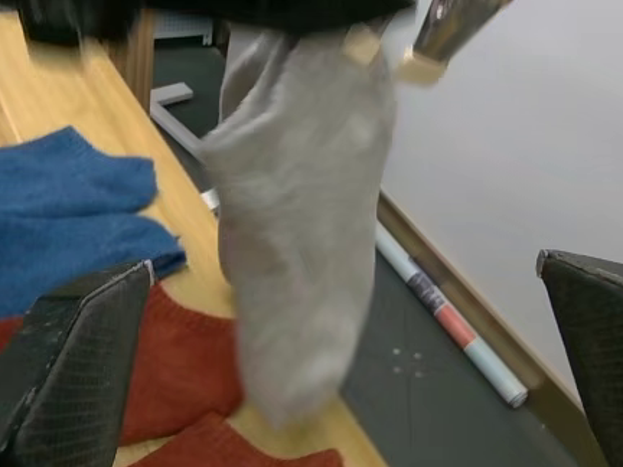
Q: Is the spot at (46, 179) less than 0.8m out from the lens?
A: Yes.
Q: Is the spot at (131, 107) less than 0.3m out from the lens?
A: No.
Q: Is the spot at (116, 317) less than 0.18m out from the lens?
A: Yes.
Q: Is the spot at (68, 466) less than 0.04m out from the lens?
A: No.
Q: Is the spot at (93, 317) less than 0.1m out from the lens?
A: Yes.
